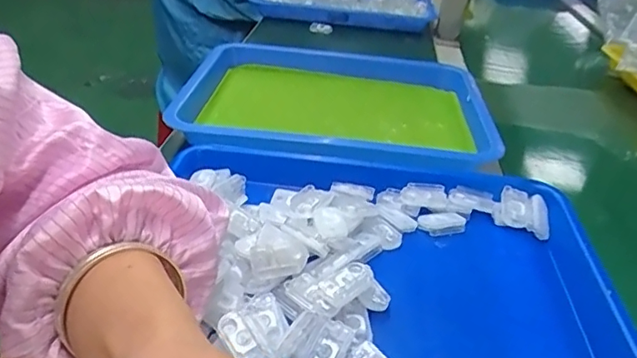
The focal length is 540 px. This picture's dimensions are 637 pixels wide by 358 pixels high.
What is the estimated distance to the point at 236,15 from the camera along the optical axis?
48.27 inches

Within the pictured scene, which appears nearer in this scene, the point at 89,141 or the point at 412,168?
the point at 89,141

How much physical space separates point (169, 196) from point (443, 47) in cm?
74.3

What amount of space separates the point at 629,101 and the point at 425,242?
52.6cm

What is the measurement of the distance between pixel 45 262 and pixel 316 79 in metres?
0.51

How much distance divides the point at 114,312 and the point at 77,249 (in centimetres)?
4.8

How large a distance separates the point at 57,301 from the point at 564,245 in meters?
0.36

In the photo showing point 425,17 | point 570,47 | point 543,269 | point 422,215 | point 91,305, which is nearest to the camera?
point 91,305

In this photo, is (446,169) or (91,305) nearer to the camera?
(91,305)

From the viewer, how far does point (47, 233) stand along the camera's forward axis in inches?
9.33

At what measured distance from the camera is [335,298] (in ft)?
1.09

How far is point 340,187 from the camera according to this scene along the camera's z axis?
1.482 ft

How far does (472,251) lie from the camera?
1.381 feet

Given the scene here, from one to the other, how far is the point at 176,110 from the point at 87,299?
33.8 centimetres

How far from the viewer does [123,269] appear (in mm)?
234

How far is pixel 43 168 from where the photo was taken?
29.2cm

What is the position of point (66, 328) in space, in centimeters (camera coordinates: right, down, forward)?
(-11.2, 6.6, 23.9)

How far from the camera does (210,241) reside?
0.934 ft

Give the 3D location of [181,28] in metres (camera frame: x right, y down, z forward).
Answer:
(-0.324, -0.355, 1.272)

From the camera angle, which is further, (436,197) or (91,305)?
(436,197)

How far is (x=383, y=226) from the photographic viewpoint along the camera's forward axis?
1.377 feet

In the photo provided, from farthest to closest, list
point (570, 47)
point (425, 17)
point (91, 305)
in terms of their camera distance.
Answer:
point (570, 47), point (425, 17), point (91, 305)

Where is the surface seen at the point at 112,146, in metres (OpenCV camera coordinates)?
(-0.116, -0.018, 0.303)
